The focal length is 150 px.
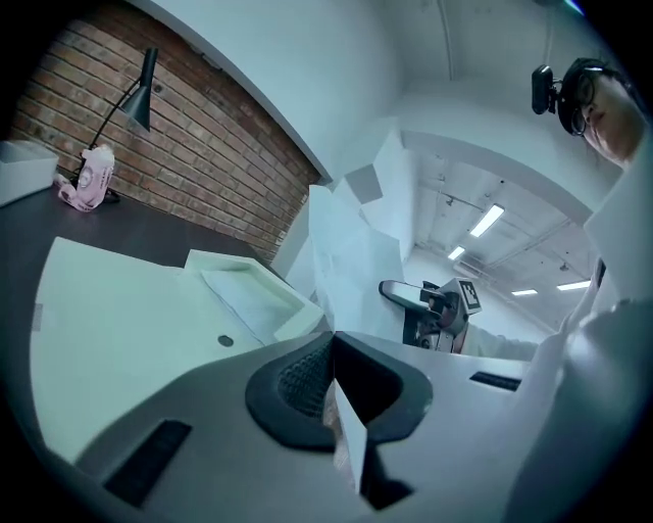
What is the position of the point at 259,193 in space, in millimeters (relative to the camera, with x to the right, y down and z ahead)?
(-395, -384, 822)

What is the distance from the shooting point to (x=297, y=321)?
0.307 metres

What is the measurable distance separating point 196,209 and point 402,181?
2329 mm

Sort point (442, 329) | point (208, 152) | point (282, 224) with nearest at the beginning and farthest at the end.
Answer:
point (442, 329) < point (208, 152) < point (282, 224)

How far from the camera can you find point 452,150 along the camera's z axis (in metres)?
0.862

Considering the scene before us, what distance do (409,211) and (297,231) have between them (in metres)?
2.745

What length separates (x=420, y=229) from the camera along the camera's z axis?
14.420ft

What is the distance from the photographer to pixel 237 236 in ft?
2.739

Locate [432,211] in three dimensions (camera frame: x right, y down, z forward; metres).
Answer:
(2.597, -1.178, 3.336)

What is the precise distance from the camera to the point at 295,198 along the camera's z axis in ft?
3.366

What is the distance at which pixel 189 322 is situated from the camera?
198 mm

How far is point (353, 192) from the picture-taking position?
1160 mm

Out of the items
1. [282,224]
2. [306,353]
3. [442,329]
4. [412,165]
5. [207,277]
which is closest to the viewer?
[306,353]

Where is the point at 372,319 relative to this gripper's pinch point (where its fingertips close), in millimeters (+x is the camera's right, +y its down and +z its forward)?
(55, 29, 91)

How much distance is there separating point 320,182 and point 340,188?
0.545ft

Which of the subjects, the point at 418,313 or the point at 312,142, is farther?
the point at 312,142

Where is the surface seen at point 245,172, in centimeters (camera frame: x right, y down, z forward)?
(-43.3, -46.2, 70.0)

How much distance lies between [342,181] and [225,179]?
0.728m

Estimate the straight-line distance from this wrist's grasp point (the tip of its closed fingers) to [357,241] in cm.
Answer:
13.7

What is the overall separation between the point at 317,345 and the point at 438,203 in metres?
4.042

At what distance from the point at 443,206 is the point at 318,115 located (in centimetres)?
351.8

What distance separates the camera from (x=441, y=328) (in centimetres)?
19.2

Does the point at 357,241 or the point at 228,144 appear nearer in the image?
the point at 357,241

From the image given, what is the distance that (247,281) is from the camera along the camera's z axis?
0.449m

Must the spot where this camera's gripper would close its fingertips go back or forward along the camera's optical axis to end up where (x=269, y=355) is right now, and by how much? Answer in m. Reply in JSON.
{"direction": "back", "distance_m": 0.040}

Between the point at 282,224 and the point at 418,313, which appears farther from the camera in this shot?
the point at 282,224

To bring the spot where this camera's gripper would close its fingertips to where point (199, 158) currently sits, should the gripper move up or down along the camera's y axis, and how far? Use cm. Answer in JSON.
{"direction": "up", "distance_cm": 50.7}
